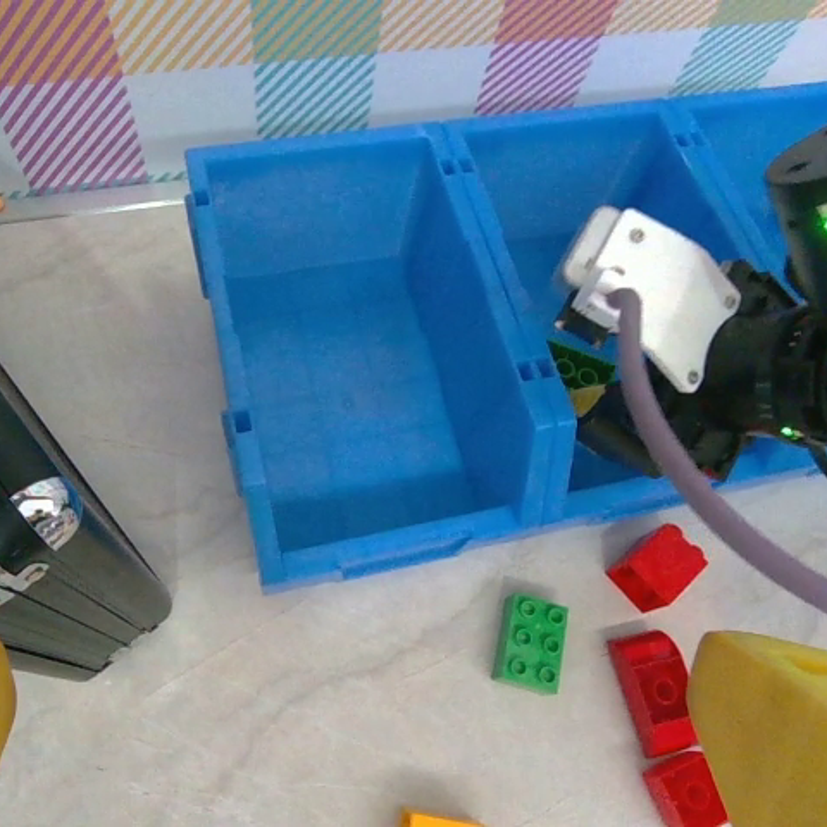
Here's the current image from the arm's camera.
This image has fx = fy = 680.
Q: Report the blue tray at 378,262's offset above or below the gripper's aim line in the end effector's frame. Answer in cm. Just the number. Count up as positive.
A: -4.2
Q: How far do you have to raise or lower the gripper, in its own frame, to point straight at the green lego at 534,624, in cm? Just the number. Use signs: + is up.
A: -19.9
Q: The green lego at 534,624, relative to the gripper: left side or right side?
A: right
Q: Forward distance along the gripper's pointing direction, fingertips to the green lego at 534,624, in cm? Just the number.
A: 22.1
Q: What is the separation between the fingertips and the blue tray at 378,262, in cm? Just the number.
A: 41.8
